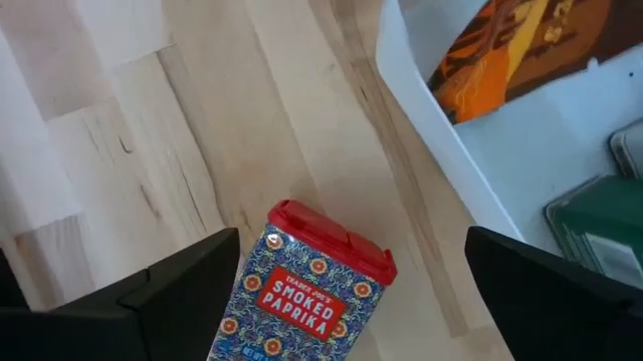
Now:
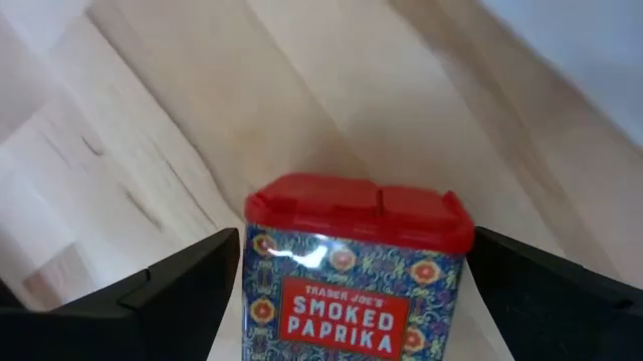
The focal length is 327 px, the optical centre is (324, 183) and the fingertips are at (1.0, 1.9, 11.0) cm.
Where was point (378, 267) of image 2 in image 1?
[337, 278]
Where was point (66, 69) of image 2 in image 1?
[125, 86]
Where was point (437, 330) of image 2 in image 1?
[356, 327]
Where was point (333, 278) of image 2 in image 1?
[307, 276]
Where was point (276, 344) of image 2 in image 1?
[251, 308]
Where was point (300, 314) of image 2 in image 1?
[276, 293]
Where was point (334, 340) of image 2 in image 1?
[290, 316]
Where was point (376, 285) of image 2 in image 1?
[330, 288]
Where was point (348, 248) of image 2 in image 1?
[324, 260]
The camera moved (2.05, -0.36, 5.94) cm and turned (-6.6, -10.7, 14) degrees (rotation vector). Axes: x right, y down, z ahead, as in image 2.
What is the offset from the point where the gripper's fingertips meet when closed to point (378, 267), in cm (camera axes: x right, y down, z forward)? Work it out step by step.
Match in image 1: (337, 278)
Lens distortion: small
Without the rotation = (337, 278) rotated by (6.6, 10.7, -14) degrees = (416, 227)
Shift in y = 227 - 267 = -40 px
Pixels from centre = 227 - 183 = 44 px
Depth = (focal length * move down - pixels from centre * move ahead) / shift = (327 * (-0.36) - 44 * 5.94) / (-40) = (-117.72 - 261.36) / (-40) = -379.08 / (-40) = 9.5 cm
Right of the camera = (x - centre x) * depth / focal length = (378 - 324) * 9.5 / 327 = 1.6 cm
Down from the camera = (y - centre y) * depth / focal length = (267 - 183) * 9.5 / 327 = 2.4 cm
Offset = (right, down, depth) - fingertips = (1.6, 2.4, 9.5) - (1.0, 1.9, 11.0) = (0.6, 0.5, -1.5) cm
Between the fingers? yes
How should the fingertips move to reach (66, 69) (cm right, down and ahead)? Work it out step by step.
Match in image 1: (125, 86)
Lens distortion: small
Without the rotation = (125, 86) rotated by (6.6, 10.7, -14) degrees = (176, 97)
Shift in x = 176 - 66 = 110 px
Pixels from centre = 176 - 324 = -148 px
Depth = (focal length * move right - pixels from centre * move ahead) / shift = (327 * 2.05 - (-148) * 5.94) / 110 = (670.35 - (-879.12)) / 110 = 1549.47 / 110 = 14.1 cm
Right of the camera: about -11.3 cm
Down from the camera: about -5.0 cm
Offset = (right, down, depth) - fingertips = (-11.3, -5.0, 14.1) - (1.0, 1.9, 11.0) = (-12.3, -6.9, 3.1) cm
Between the fingers? no
